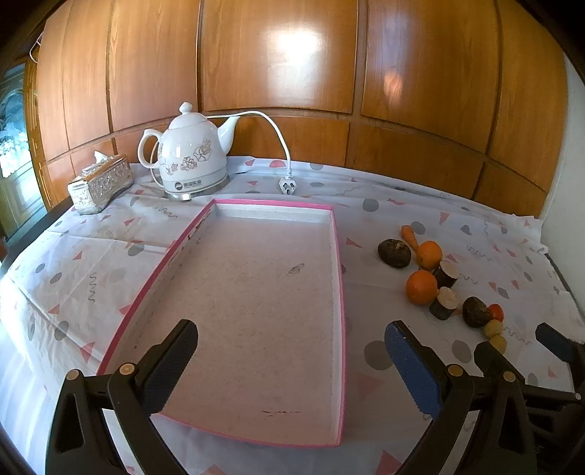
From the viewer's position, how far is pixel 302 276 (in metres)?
0.25

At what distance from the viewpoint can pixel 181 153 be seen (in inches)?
14.08

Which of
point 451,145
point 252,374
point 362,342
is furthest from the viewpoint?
point 451,145

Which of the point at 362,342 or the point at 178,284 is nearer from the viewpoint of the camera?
the point at 362,342

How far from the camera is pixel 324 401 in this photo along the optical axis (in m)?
0.14

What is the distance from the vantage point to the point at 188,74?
1.291ft

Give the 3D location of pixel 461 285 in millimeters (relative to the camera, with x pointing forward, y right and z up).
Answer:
(255, 250, -45)

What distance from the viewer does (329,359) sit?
17.3cm

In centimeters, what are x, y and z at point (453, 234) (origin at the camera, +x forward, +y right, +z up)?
(35.8, 32.2, 3.9)

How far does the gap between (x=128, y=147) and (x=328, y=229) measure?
70.5 centimetres

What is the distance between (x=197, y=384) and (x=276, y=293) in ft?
0.40

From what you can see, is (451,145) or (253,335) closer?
(253,335)

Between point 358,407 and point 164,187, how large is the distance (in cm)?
49.8

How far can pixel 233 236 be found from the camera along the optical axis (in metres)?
0.31

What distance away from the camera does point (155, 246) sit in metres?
0.29

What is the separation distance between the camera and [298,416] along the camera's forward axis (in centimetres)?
13.4

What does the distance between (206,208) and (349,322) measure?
0.825 feet
